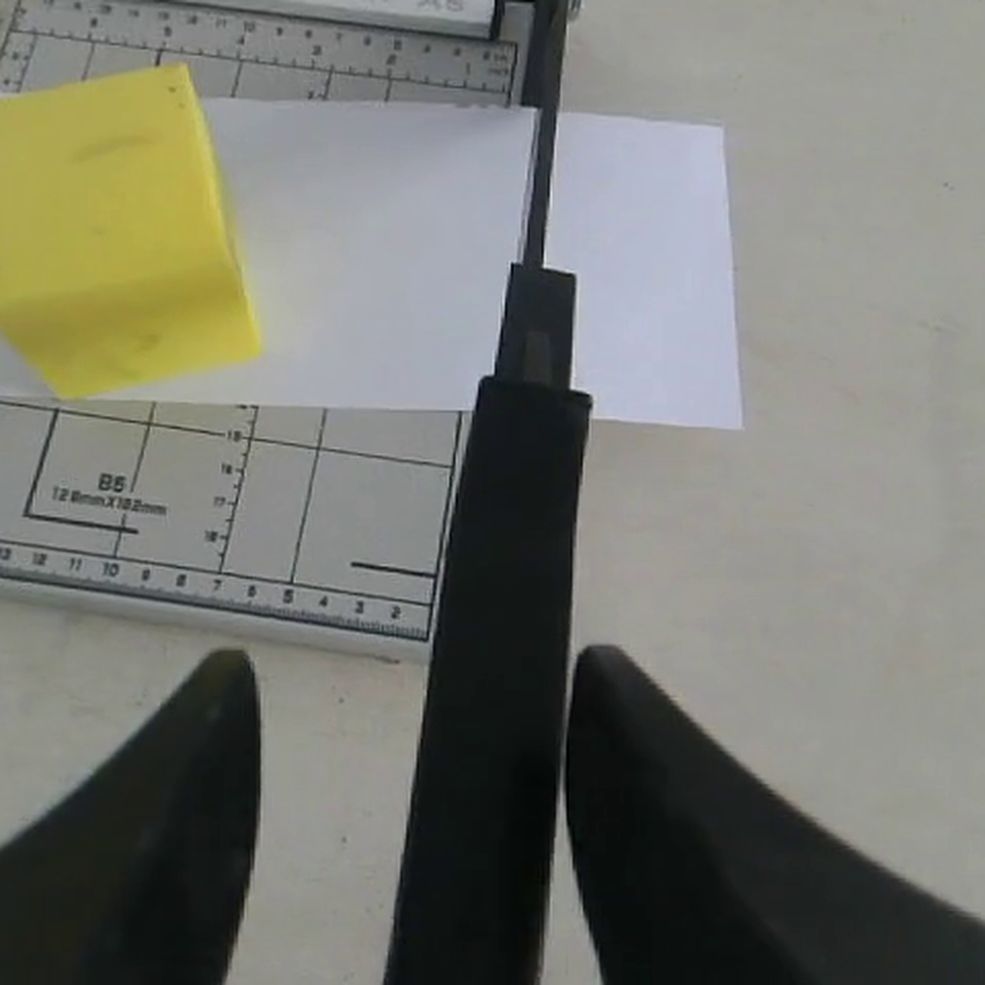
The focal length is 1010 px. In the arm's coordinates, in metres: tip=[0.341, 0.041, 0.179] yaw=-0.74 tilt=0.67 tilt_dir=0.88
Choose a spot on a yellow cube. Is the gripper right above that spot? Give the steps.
Yellow cube: pixel (109, 282)
Spot straight below the gripper: (414, 716)
Gap right in the picture ≈ -0.078 m
Gap up in the picture ≈ 0.109 m
Picture right, in the arm's axes = (cos(yaw), sin(yaw)) = (cos(-0.74), sin(-0.74)) = (0.738, -0.674)
Picture up, in the arm's axes = (-sin(yaw), cos(yaw)) = (0.674, 0.738)
Move = gap right × picture right + gap up × picture up = -0.078 × (0.738, -0.674) + 0.109 × (0.674, 0.738) = (0.016, 0.133) m
New position = tip + move = (0.341, 0.041) + (0.016, 0.133) = (0.357, 0.174) m
Distance to move = √(0.016² + 0.133²) = 0.134 m
Lined up (within 0.02 m)? 0.134 ≥ 0.02, so no
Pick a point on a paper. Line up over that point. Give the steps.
Paper: pixel (378, 214)
Spot straight below the gripper: (414, 716)
Gap right in the picture ≈ -0.017 m
Gap up in the picture ≈ 0.165 m
Picture right, in the arm's axes = (cos(yaw), sin(yaw)) = (cos(-0.74), sin(-0.74)) = (0.738, -0.674)
Picture up, in the arm's axes = (-sin(yaw), cos(yaw)) = (0.674, 0.738)
Move = gap right × picture right + gap up × picture up = -0.017 × (0.738, -0.674) + 0.165 × (0.674, 0.738) = (0.099, 0.133) m
New position = tip + move = (0.341, 0.041) + (0.099, 0.133) = (0.440, 0.174) m
Distance to move = √(0.099² + 0.133²) = 0.166 m
Already lined up (within 0.02 m)? 0.166 ≥ 0.02, so no
